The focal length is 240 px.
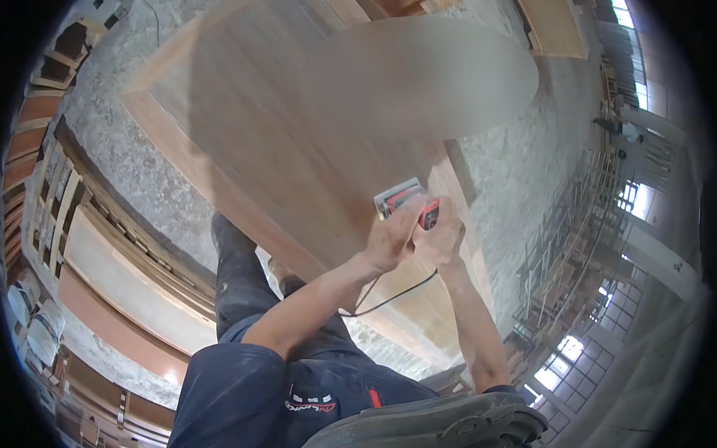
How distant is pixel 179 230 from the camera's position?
90.1cm

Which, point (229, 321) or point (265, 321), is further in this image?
point (229, 321)

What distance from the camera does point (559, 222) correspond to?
2.988 m

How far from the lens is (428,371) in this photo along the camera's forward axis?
8.658 feet

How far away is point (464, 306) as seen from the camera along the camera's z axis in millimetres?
372

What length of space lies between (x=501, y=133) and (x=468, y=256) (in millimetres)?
1458

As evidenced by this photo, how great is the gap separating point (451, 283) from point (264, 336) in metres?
0.318

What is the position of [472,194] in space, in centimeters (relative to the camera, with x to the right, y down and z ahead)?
(89.0, -23.2, 169.0)

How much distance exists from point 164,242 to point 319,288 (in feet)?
3.488

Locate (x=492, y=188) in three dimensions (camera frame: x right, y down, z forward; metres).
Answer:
(1.151, -0.310, 1.779)

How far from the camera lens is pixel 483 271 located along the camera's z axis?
33.09 inches

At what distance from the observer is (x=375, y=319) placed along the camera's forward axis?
2.110ft

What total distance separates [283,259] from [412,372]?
264.6 cm

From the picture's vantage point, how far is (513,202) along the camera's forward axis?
79.56 inches

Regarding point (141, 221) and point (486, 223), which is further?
point (486, 223)

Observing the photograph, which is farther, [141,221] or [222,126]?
[141,221]

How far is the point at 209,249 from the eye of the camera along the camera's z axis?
0.995 meters

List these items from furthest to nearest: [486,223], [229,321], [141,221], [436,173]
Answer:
1. [486,223]
2. [141,221]
3. [436,173]
4. [229,321]

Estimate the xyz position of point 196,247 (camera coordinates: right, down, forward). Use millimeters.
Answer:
(-805, 111, 970)

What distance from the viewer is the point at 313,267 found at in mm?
485

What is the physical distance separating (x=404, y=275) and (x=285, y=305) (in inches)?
15.60

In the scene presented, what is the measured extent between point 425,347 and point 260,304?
2.402 ft

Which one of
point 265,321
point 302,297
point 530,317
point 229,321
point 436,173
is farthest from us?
point 530,317
